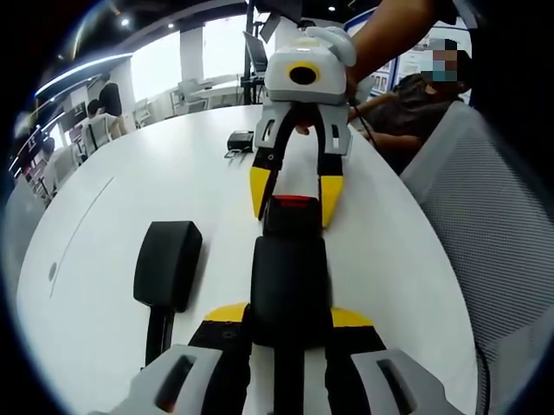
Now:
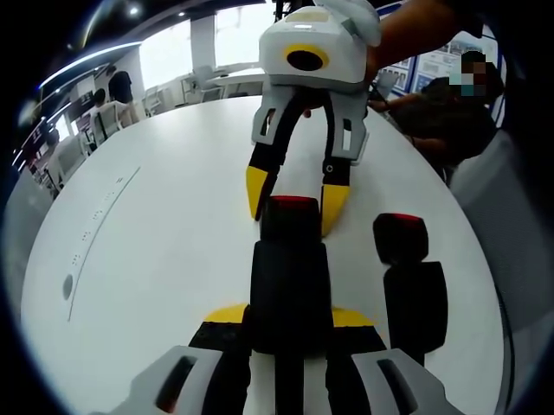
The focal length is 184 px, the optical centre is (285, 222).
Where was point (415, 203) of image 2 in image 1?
hidden
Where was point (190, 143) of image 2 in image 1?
[152, 153]
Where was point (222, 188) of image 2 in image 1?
[161, 185]
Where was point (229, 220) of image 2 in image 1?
[157, 209]
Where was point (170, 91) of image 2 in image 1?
[160, 103]
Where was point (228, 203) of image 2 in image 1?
[160, 196]
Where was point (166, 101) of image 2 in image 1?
[156, 113]
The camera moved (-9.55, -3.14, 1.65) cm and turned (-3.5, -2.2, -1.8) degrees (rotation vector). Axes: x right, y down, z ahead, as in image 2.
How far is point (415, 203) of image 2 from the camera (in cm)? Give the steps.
Same point in image 1: hidden, so can't triangulate
Depth by eye ≈ 19.8 cm
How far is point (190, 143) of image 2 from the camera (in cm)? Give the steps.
Same point in image 1: (152, 153)
Lens distortion: too large to triangulate
Depth by eye ≈ 28.7 cm
